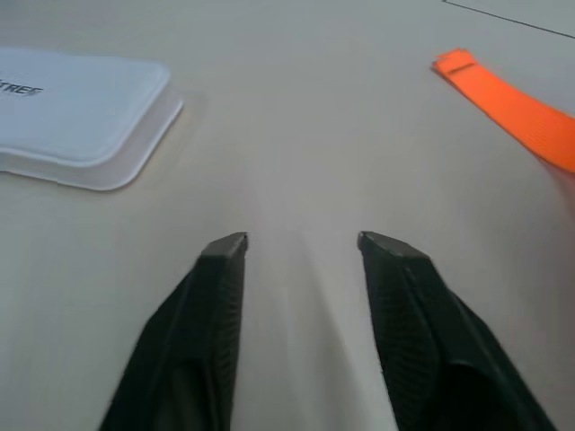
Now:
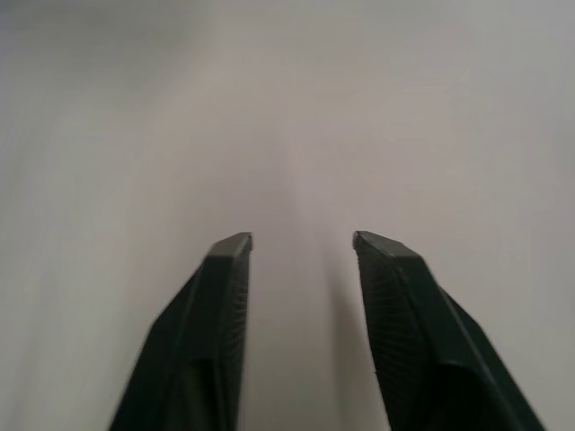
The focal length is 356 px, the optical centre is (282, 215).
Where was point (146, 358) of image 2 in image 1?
on the gripper
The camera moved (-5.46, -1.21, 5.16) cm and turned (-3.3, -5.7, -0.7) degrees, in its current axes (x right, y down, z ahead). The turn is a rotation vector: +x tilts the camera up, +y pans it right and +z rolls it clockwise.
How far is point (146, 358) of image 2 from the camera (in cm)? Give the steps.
In image 1: it moves with the camera, so can't triangulate
Depth ≈ 6.1 cm
